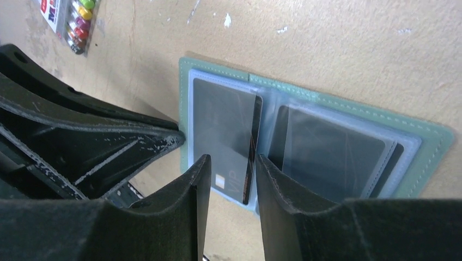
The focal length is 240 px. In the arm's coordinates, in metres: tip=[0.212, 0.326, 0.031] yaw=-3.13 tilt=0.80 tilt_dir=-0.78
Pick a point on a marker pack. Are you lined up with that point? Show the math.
Marker pack: at (68, 14)
Going straight down, the gripper lands at: (246, 150)
Error right in the image ≈ -0.201 m
Error up in the image ≈ 0.096 m
Image right, in the arm's axes = (cos(yaw), sin(yaw)) = (cos(-3.13), sin(-3.13)) = (-1.000, -0.012)
Image up, in the arm's axes = (-sin(yaw), cos(yaw)) = (0.012, -1.000)
Move = error right × image right + error up × image up = -0.201 × (-1.000, -0.012) + 0.096 × (0.012, -1.000) = (0.202, -0.094) m
New position = tip + move = (0.212, 0.326) + (0.202, -0.094) = (0.414, 0.232) m
Distance to move = √(0.202² + (-0.094)²) = 0.223 m
Lined up (within 0.02 m)? 0.223 ≥ 0.02, so no
